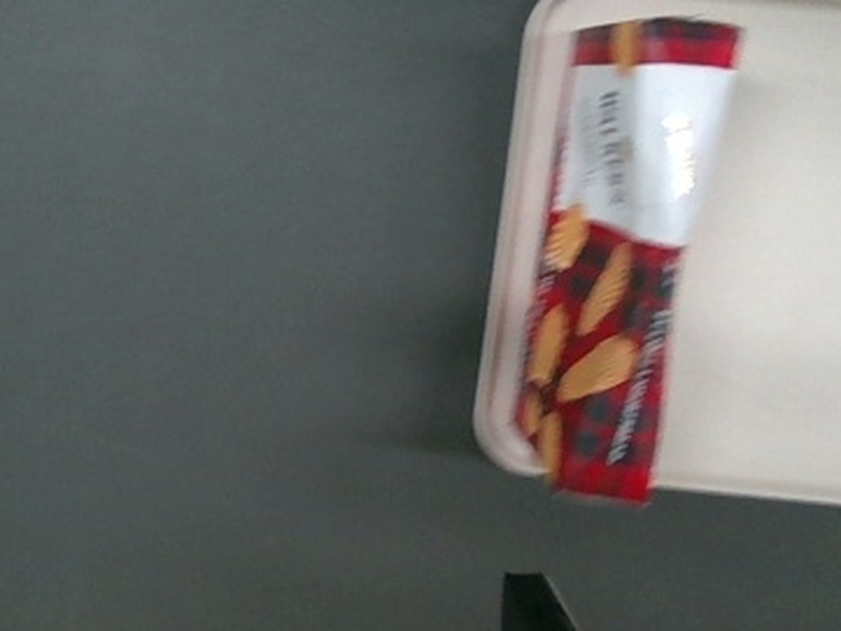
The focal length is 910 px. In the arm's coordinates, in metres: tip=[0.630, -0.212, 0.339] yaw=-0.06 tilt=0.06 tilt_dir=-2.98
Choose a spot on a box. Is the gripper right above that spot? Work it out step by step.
Box: at (618, 250)
Going straight down, the gripper lands at: (305, 284)
Gap right in the image ≈ 0.140 m
Gap up in the image ≈ 0.029 m
Image right, in the arm's axes = (cos(yaw), sin(yaw)) = (cos(-0.06), sin(-0.06)) = (0.998, -0.060)
Image up, in the arm's axes = (-sin(yaw), cos(yaw)) = (0.060, 0.998)
Move = gap right * image right + gap up * image up = 0.140 * (0.998, -0.060) + 0.029 * (0.060, 0.998) = (0.141, 0.021) m
New position = tip + move = (0.630, -0.212) + (0.141, 0.021) = (0.771, -0.191) m
Length of the move = sqrt(0.141^2 + 0.021^2) = 0.143 m
Lined up (within 0.02 m)? 0.143 >= 0.02, so no
